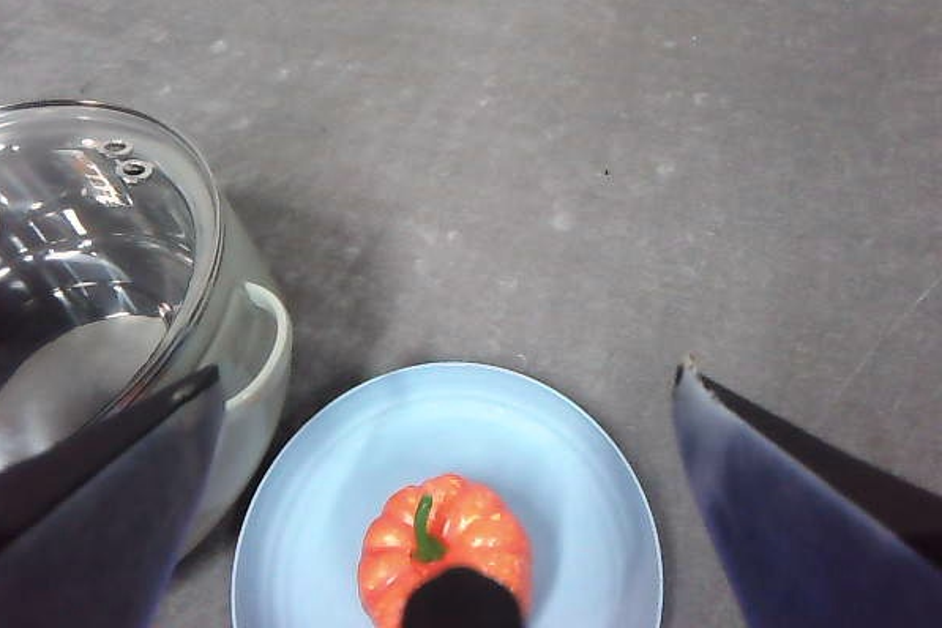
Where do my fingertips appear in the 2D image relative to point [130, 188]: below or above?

The fingertips appear below point [130, 188] in the 2D image.

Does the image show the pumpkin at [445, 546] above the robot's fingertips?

No.

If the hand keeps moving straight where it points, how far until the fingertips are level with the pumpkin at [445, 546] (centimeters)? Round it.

12 centimeters from the fingertips.

